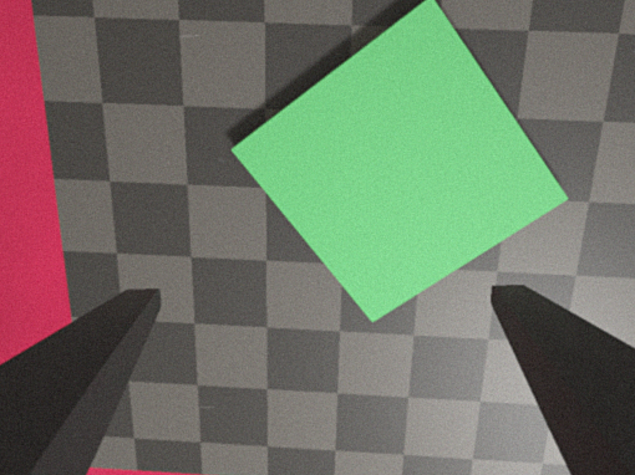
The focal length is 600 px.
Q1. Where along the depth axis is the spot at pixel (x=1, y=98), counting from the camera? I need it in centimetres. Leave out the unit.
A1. 24.3

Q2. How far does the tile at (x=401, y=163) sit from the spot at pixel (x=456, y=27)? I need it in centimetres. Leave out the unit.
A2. 5.4

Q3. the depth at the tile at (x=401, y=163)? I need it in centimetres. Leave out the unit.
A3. 23.4

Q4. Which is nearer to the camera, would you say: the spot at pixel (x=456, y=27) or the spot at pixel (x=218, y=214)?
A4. spot at pixel (x=456, y=27)

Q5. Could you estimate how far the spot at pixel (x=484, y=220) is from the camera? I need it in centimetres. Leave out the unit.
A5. 24.0

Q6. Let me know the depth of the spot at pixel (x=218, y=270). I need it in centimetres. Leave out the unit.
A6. 26.4

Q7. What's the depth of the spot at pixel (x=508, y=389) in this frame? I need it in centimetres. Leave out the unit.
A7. 27.6

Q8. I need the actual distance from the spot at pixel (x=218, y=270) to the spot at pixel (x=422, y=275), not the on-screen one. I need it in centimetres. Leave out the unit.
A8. 8.8

